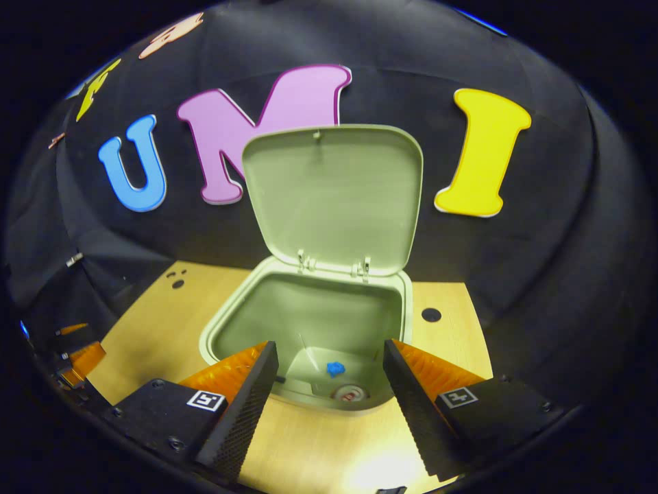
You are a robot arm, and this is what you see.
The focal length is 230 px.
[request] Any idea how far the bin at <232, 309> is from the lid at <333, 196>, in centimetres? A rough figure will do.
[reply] The Euclidean distance from the bin at <232, 309> to the lid at <333, 196> measures 18 centimetres.
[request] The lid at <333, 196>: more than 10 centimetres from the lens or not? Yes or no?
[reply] Yes.
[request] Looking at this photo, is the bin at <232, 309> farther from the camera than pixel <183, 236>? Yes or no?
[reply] No.
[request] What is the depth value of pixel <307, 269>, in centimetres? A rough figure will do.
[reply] Seen from the camera, pixel <307, 269> lies at a depth of 30 centimetres.
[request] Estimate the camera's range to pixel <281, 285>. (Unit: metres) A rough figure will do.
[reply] The camera sees pixel <281, 285> at a depth of 0.33 metres.
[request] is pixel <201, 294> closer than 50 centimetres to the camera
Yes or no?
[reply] No.
